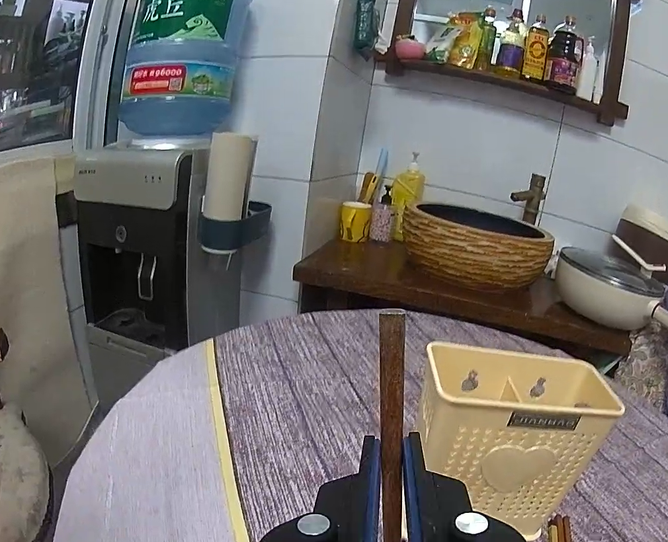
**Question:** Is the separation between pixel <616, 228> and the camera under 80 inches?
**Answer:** Yep.

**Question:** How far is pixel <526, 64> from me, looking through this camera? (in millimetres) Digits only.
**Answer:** 958

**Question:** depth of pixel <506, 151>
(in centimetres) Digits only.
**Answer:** 111.7

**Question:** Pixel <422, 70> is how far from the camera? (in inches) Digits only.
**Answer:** 43.4

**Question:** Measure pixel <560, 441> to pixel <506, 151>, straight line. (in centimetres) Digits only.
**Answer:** 107.9

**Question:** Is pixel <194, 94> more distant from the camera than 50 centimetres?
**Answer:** Yep.

